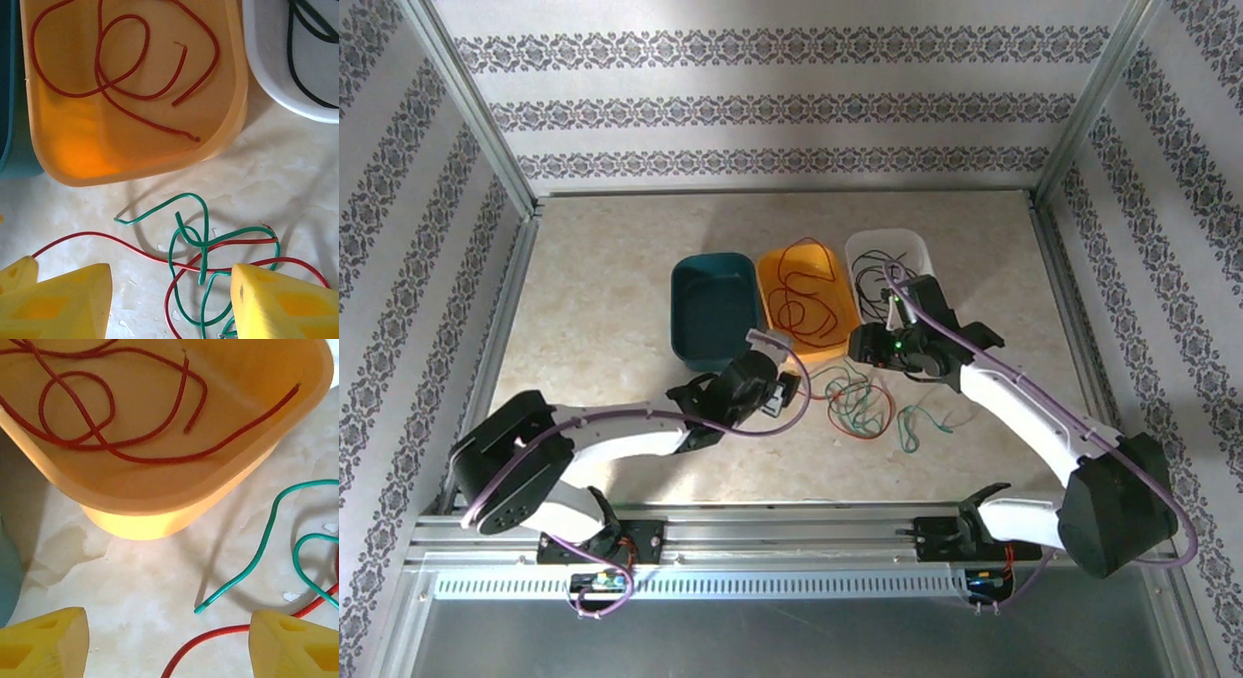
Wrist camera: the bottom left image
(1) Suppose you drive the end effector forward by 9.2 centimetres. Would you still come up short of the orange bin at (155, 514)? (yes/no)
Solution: No
